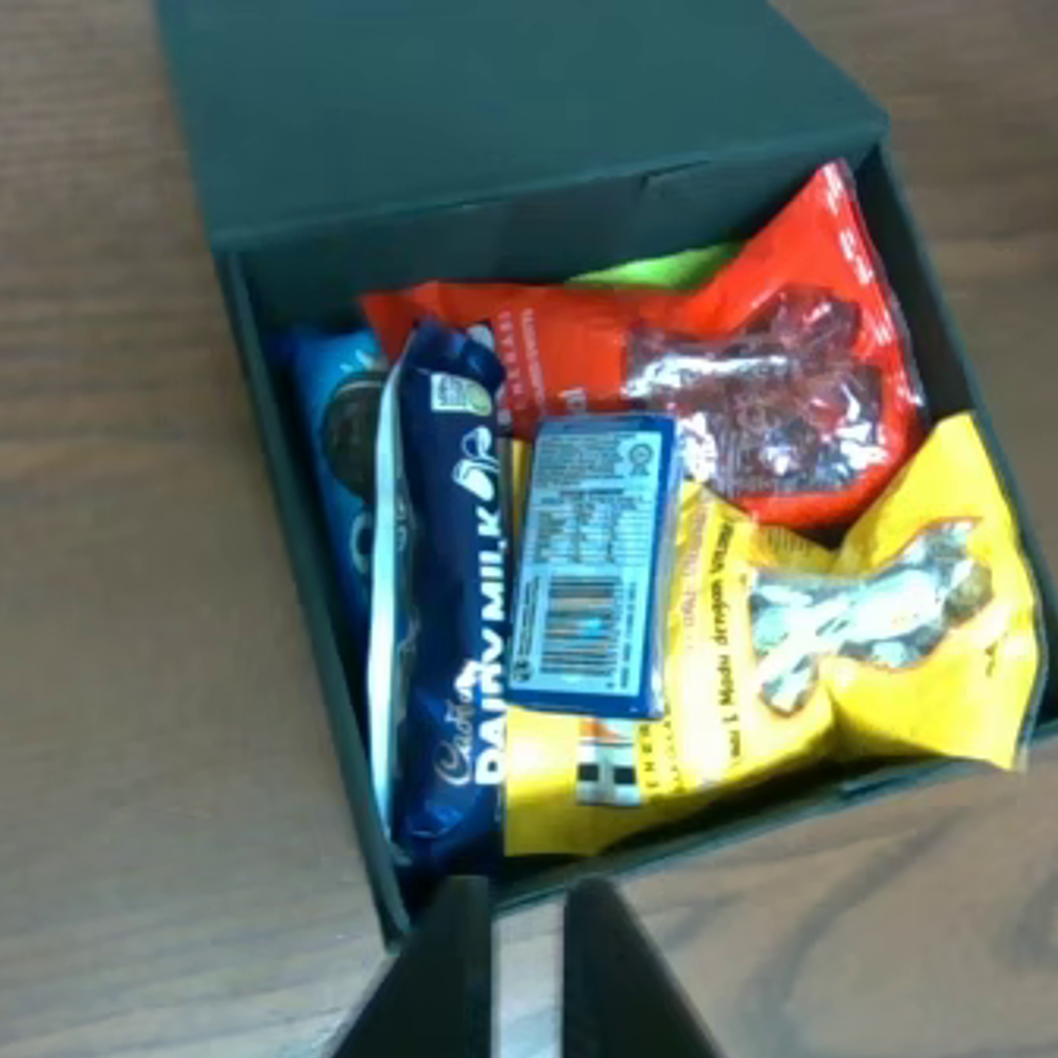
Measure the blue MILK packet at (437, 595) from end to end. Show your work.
Actual size ≈ 14.6 cm
Opposite edges: (437, 325), (437, 873)
Size in the image = 873 − 325 = 548 px
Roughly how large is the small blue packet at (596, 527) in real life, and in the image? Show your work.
Actual size ≈ 7.6 cm
Opposite edges: (583, 712), (604, 417)
Size in the image = √((604 − 583)² + (712 − 417)²) = 296 px
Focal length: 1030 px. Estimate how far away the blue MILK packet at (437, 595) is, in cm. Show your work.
Distance from the camera = focal length × actual size ÷ size in the image = 1030 × 14.6 ÷ 548 = 27.4 cm
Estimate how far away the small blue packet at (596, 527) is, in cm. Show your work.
Distance from the camera = focal length × actual size ÷ size in the image = 1030 × 7.6 ÷ 296 = 26.4 cm
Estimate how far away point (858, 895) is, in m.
0.33
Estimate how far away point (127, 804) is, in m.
0.30
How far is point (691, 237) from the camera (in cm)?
32.9
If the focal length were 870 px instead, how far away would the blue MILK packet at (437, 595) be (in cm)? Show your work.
Distance from the camera = focal length × actual size ÷ size in the image = 870 × 14.6 ÷ 548 = 23.2 cm
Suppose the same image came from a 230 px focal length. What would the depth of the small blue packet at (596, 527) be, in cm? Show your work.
Distance from the camera = focal length × actual size ÷ size in the image = 230 × 7.6 ÷ 296 = 5.9 cm
